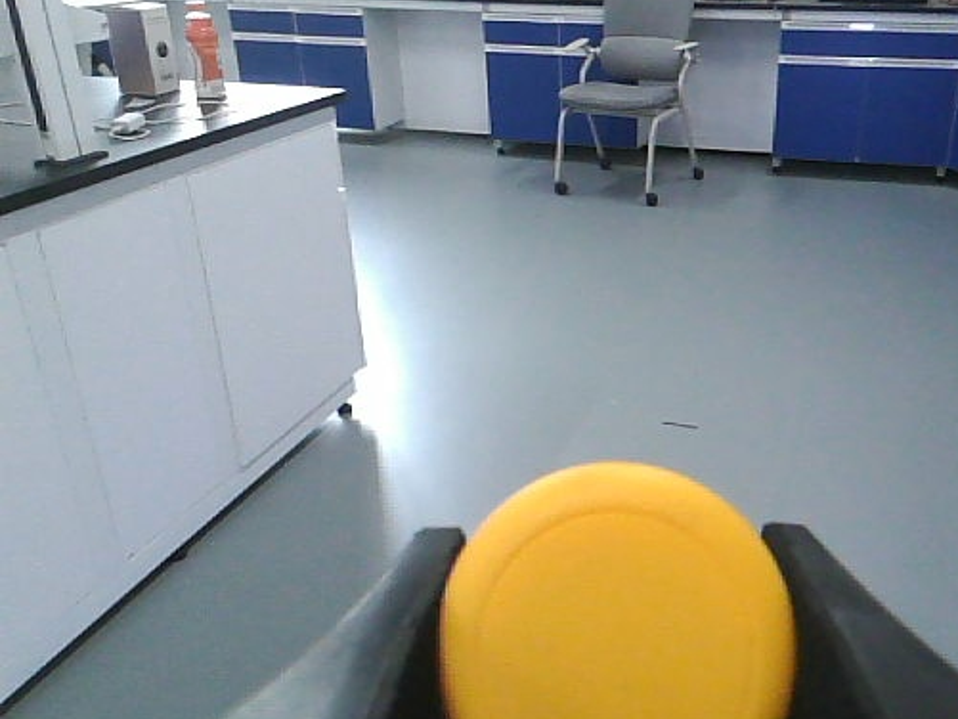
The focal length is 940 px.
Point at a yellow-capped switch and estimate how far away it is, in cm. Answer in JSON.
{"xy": [616, 651], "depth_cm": 9.6}
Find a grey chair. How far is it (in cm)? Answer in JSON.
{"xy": [635, 67], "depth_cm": 442.9}
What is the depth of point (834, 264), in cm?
343.8
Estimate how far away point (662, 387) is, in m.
2.538
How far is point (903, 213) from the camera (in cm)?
402.6
